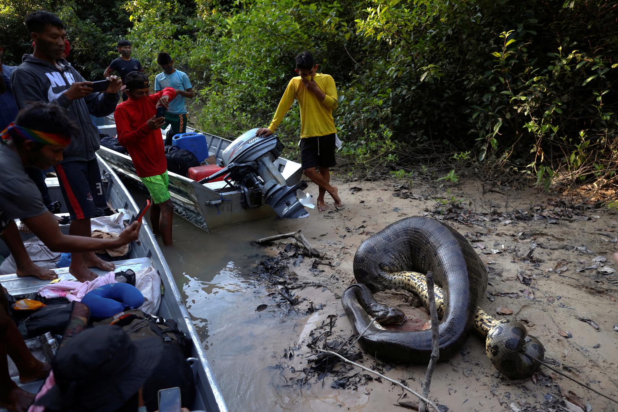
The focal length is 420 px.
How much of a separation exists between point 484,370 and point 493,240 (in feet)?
7.45

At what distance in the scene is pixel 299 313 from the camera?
4328 millimetres

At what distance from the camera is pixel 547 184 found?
19.9 ft

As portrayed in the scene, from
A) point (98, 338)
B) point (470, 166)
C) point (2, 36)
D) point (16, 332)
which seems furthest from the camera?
point (2, 36)

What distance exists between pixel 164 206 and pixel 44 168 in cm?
300

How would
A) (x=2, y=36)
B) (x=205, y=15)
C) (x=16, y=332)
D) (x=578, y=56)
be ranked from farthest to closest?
1. (x=2, y=36)
2. (x=205, y=15)
3. (x=578, y=56)
4. (x=16, y=332)

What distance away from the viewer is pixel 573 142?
6664 mm

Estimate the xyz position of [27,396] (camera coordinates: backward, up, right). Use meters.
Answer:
(-2.39, -1.08, -1.59)

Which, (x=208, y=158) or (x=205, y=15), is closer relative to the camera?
(x=208, y=158)

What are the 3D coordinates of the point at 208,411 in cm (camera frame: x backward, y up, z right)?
(-248, -121, -59)

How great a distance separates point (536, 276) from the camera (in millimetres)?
4379

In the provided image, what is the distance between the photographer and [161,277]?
3719 mm

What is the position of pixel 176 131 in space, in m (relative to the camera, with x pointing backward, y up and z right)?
(-8.09, 1.44, -2.53)

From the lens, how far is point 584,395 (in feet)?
9.70

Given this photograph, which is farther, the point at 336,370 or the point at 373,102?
the point at 373,102

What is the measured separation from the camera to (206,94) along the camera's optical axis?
40.4 ft

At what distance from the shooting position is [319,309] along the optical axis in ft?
14.2

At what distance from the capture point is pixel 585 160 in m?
6.06

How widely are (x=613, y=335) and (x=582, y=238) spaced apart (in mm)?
1862

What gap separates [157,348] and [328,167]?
476 cm

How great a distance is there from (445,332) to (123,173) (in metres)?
6.61

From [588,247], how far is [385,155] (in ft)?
13.4
